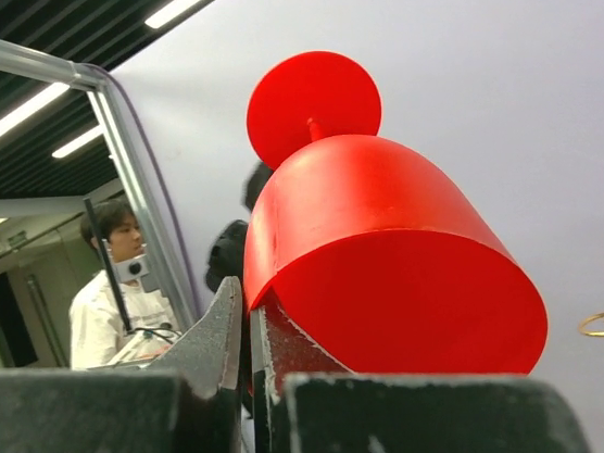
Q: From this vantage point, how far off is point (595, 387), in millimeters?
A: Approx. 656 millimeters
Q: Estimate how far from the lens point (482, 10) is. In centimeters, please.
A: Approx. 64.9 centimeters
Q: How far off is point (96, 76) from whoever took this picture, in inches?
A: Approx. 31.1 inches
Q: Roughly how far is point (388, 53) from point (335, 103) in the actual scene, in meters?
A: Approx. 0.494 meters
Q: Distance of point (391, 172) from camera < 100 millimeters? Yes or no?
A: No
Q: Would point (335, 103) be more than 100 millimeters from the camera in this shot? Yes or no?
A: Yes
